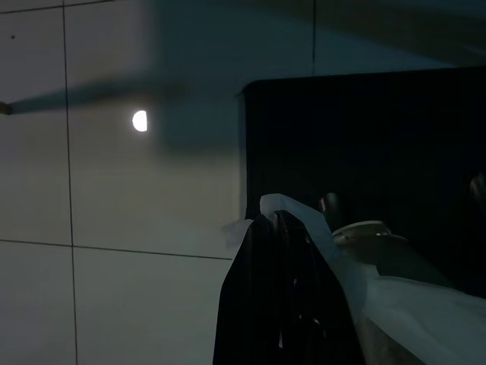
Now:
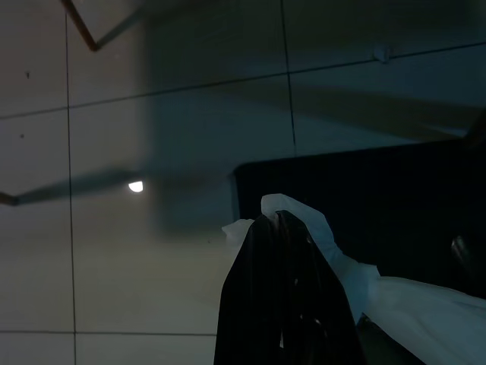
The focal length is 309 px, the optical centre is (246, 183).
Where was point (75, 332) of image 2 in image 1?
[73, 246]
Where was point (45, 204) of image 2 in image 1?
[40, 115]
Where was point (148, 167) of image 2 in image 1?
[151, 78]
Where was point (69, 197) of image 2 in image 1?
[66, 108]
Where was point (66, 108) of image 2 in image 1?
[61, 6]
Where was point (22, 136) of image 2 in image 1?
[13, 37]
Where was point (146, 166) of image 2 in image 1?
[149, 77]
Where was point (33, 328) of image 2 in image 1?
[32, 239]
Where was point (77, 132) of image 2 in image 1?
[74, 36]
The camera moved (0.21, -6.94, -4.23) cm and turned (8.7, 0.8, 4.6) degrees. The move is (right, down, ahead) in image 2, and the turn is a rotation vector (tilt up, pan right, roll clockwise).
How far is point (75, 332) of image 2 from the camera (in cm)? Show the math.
Same point in image 1: (73, 246)
Lens distortion: small
Without the rotation = (73, 246) rotated by (-8.7, -0.8, -4.6) degrees = (67, 312)
Parallax in y = 312 - 332 = -20 px
Pixels from centre = 312 - 183 = 129 px
Depth = (focal length * move down - pixels from centre * move ahead) / parallax = (309 * (-6.94) - 129 * (-4.23)) / (-20) = (-2144.46 - (-545.67)) / (-20) = -1598.79 / (-20) = 79.9 cm
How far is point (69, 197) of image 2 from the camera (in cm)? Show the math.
Same point in image 1: (66, 108)
Lens distortion: small
Without the rotation = (66, 108) rotated by (-8.7, -0.8, -4.6) degrees = (61, 170)
Parallax in y = 170 - 197 = -27 px
Pixels from centre = 170 - 183 = -13 px
Depth = (focal length * move down - pixels from centre * move ahead) / parallax = (309 * (-6.94) - (-13) * (-4.23)) / (-27) = (-2144.46 - 54.99) / (-27) = -2199.45 / (-27) = 81.5 cm
